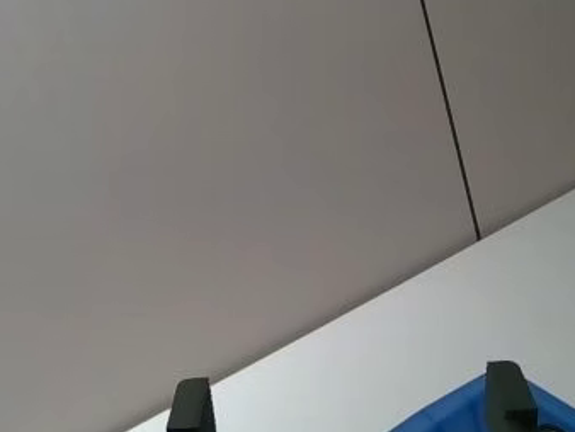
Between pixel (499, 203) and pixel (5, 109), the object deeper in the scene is pixel (499, 203).
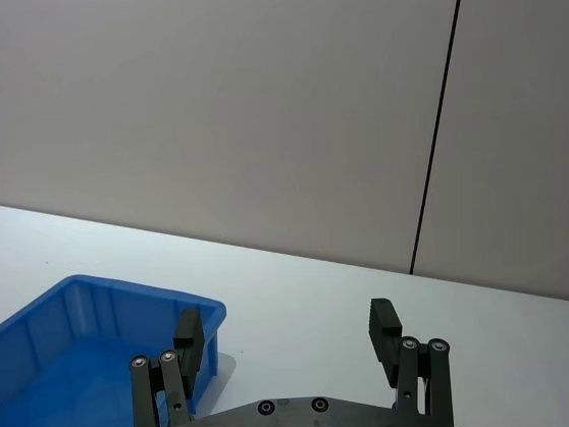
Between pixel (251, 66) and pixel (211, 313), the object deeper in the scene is pixel (251, 66).
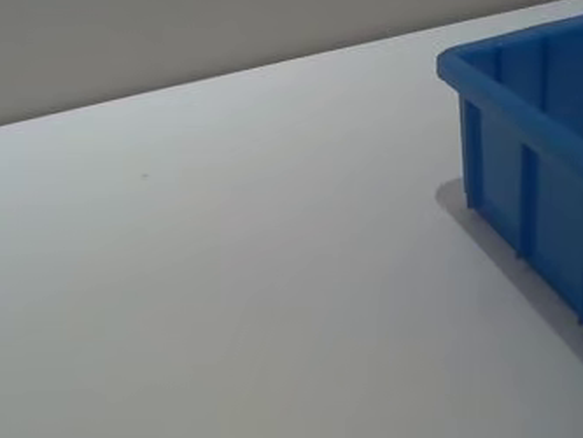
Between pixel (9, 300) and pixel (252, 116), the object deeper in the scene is pixel (252, 116).
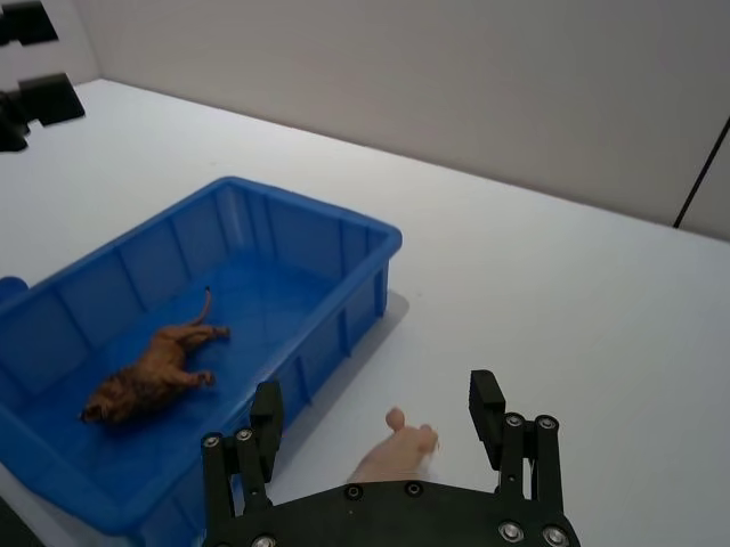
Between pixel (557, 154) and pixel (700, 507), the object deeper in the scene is pixel (557, 154).
